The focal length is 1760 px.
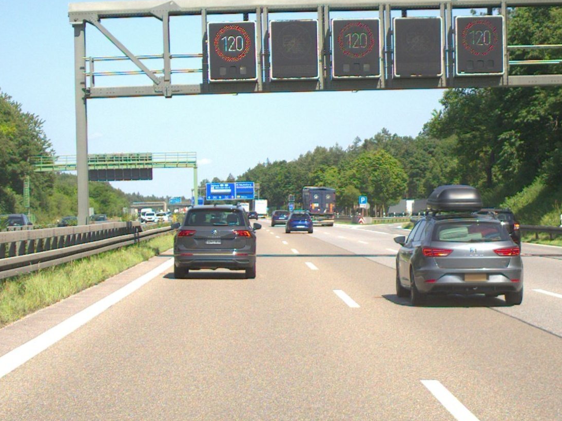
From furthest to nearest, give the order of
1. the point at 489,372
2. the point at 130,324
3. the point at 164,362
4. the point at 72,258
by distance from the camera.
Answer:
the point at 72,258, the point at 130,324, the point at 164,362, the point at 489,372

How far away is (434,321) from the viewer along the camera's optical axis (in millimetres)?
23402

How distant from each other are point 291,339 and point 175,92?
35023 mm

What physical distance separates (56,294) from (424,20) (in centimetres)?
2894

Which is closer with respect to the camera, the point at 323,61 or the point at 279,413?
the point at 279,413

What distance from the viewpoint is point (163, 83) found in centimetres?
5455

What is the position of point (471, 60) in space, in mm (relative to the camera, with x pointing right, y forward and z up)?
(5800, 53680, 4549)

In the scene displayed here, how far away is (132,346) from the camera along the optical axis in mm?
18937

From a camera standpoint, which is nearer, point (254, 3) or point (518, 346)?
point (518, 346)

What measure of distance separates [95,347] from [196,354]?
4.12ft

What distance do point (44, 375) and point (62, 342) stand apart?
3661 millimetres

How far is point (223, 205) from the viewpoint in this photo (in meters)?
36.7

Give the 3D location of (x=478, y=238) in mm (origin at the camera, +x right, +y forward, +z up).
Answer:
(2891, 25791, -402)

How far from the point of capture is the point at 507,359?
57.4ft

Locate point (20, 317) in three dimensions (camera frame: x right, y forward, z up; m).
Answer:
(-3.37, 22.70, -1.38)

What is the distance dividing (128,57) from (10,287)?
31.1 meters

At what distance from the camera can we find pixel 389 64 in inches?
2136

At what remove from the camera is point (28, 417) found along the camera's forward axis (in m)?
12.7

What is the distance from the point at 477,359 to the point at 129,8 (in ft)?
126

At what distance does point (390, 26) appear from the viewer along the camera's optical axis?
177 feet

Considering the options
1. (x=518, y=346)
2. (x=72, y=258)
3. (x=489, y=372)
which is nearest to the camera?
(x=489, y=372)

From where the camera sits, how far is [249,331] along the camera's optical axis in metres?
21.5

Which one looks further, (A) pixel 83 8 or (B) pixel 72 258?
(A) pixel 83 8
